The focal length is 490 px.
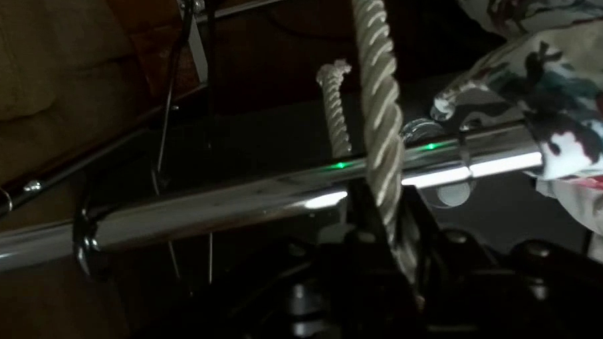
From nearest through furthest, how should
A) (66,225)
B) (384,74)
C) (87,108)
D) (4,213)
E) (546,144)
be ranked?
(384,74) < (546,144) < (66,225) < (4,213) < (87,108)

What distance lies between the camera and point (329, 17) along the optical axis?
38.86 inches

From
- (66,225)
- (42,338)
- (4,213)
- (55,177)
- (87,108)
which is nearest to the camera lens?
(66,225)

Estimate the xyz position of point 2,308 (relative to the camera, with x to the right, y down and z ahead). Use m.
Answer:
(-0.440, 0.204, 0.710)

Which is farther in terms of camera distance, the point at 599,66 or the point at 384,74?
the point at 599,66

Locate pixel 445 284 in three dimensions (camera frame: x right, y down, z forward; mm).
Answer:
(34, 27, 117)

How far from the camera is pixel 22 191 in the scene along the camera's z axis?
363mm

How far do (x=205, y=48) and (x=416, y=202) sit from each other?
0.863m

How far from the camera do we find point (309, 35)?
3.288 feet

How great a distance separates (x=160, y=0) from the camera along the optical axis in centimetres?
99.9

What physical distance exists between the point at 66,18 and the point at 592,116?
0.827 m

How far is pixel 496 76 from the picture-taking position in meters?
0.234

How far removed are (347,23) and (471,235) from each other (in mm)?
912

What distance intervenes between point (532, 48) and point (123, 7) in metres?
0.952

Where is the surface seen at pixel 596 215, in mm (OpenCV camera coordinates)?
(347, 54, 583)

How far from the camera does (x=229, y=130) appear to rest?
2.048 ft

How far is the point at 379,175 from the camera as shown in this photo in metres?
0.162

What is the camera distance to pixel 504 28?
34.8 centimetres

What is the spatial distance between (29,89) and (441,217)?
0.583 metres

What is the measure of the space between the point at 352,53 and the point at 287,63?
0.137m

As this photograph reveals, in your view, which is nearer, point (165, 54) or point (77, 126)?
point (77, 126)

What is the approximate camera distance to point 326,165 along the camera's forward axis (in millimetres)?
209

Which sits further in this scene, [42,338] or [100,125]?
[100,125]
